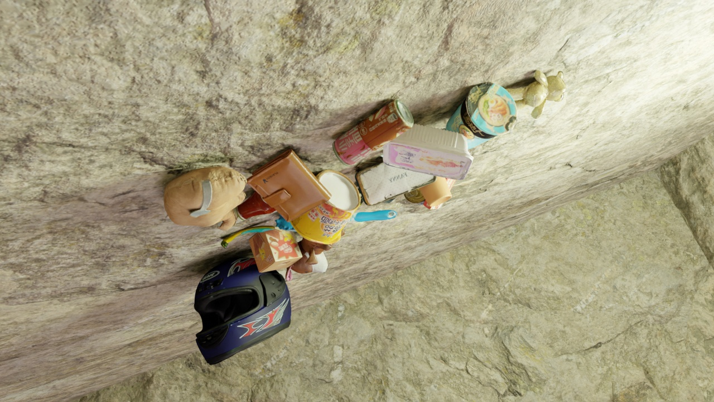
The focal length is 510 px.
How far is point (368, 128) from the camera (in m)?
0.89
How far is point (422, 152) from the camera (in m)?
0.99
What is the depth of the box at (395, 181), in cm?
114.8
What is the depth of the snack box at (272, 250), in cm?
133.4
